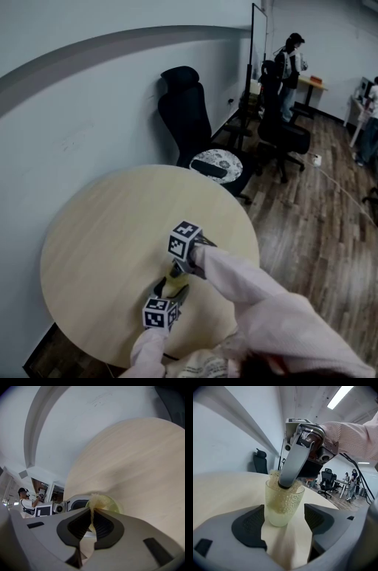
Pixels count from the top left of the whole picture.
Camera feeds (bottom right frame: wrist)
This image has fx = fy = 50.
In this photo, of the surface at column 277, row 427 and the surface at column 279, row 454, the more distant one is the surface at column 279, row 454.
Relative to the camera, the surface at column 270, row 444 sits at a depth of 4.7 feet.
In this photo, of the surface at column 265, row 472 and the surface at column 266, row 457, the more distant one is the surface at column 266, row 457.
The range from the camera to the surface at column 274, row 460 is 9.0 feet.
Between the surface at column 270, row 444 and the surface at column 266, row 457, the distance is 1.5 feet.
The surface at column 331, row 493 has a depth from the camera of 7.7 feet.
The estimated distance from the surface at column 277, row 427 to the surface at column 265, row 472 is 5.5 feet.
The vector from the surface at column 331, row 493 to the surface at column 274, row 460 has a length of 11.4 feet.
